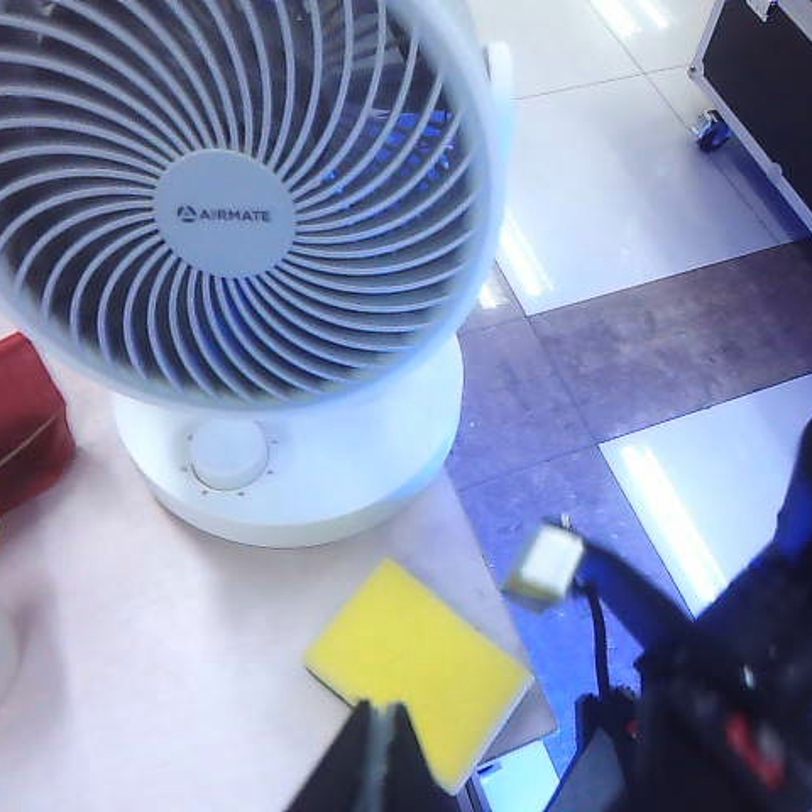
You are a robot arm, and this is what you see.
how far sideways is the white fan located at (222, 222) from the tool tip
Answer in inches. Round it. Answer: 3in to the left or so.
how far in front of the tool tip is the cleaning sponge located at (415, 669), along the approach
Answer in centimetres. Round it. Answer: Around 21cm forward.
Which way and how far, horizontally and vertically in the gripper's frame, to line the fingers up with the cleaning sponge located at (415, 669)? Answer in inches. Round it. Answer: Move the gripper 1in to the left and 9in down.
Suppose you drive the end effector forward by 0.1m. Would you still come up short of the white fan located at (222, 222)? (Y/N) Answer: Y.
